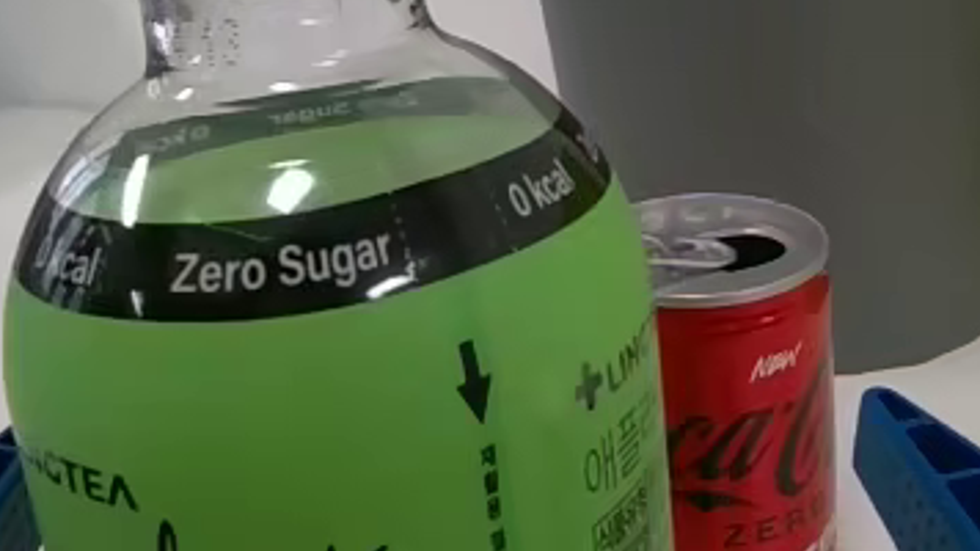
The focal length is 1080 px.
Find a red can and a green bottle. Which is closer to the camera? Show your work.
Red can: at (741, 458), depth ≈ 20.7 cm
Green bottle: at (359, 533), depth ≈ 8.2 cm
Comparison: 8.2 < 20.7
Closer to the camera: green bottle
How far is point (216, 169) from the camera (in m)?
0.086
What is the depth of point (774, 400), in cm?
20.5
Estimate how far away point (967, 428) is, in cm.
32.2
